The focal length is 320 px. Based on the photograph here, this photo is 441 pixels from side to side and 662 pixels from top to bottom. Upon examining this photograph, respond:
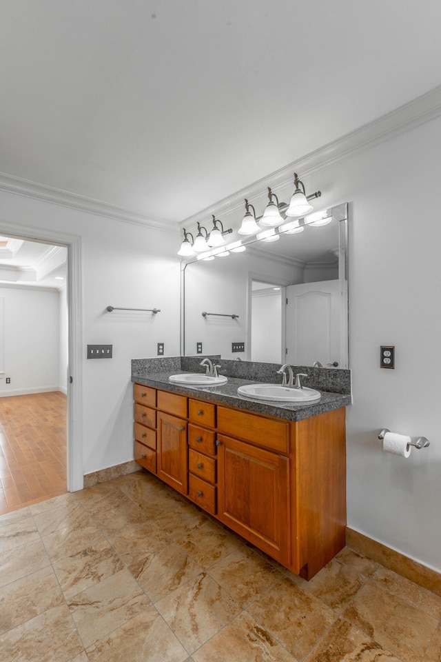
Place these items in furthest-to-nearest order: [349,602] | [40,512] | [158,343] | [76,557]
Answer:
[158,343] → [40,512] → [76,557] → [349,602]

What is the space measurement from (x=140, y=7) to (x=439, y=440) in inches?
83.4

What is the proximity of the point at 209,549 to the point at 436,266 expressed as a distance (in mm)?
1912

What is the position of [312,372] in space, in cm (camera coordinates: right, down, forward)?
(58, 26, 200)

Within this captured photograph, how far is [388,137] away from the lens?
1657 mm

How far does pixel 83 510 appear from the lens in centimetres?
221

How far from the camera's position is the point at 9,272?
569cm

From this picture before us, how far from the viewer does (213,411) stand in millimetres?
1918

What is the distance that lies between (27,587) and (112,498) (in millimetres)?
827

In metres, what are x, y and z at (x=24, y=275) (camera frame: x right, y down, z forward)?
(-3.55, -1.00, 5.73)

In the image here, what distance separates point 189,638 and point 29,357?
624 cm

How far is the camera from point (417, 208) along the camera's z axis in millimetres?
1562

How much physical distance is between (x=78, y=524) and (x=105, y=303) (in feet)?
5.24

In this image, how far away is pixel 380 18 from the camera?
1.12 meters

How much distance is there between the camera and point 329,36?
1.19m

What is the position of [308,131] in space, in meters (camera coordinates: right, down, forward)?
(0.48, -1.09, 1.73)

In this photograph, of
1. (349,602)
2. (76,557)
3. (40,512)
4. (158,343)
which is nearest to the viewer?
(349,602)

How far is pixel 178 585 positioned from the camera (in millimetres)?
1537

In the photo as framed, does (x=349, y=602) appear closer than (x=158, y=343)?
Yes

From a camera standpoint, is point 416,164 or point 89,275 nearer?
point 416,164

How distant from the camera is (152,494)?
241 centimetres

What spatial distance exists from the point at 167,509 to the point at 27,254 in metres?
4.20

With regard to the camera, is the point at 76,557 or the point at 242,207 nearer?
the point at 76,557
